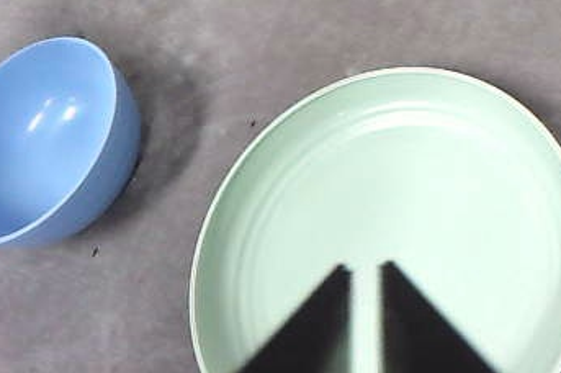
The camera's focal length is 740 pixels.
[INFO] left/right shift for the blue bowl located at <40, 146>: Left: 21.4 cm
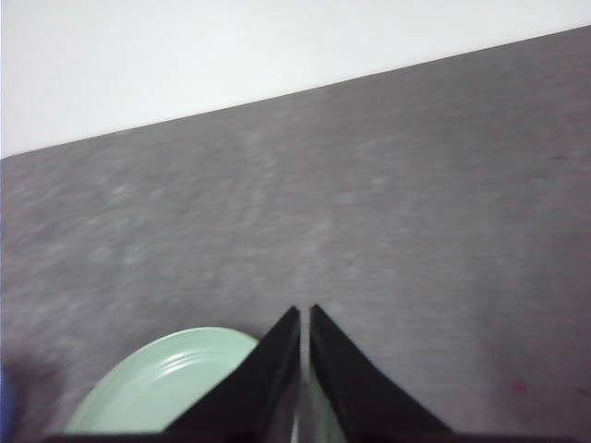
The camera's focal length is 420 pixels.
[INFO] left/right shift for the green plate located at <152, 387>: Left: 13.3 cm
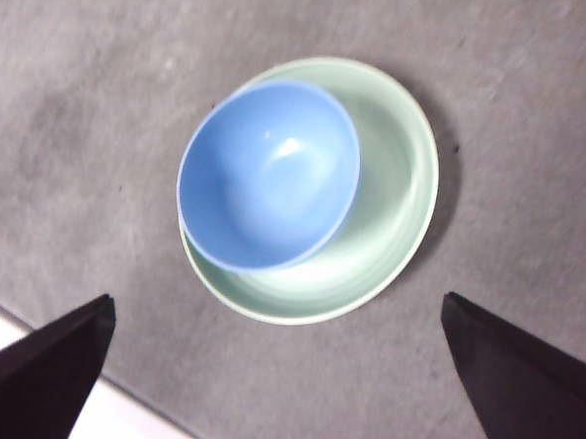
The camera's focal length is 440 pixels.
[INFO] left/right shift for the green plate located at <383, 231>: Right: 7.1 cm
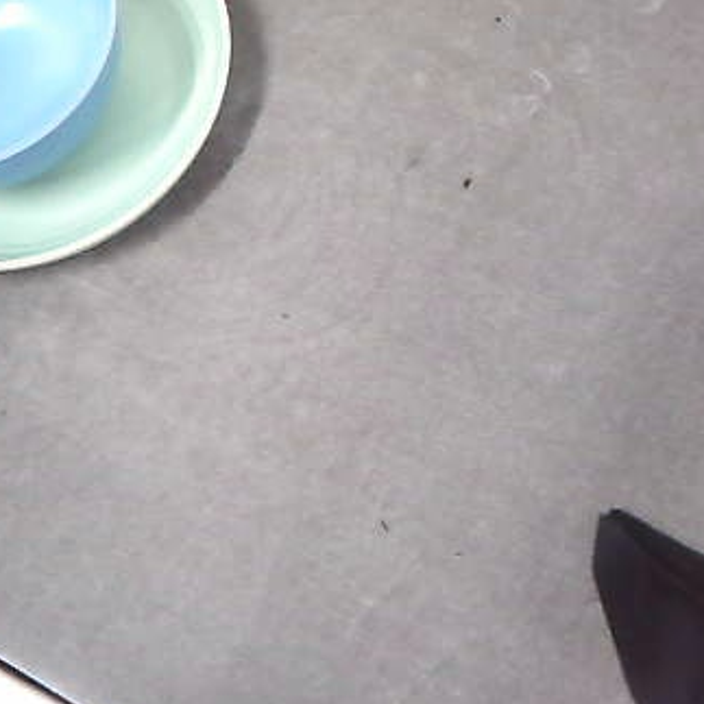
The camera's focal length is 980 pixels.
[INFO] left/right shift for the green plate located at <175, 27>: Left: 2.6 cm
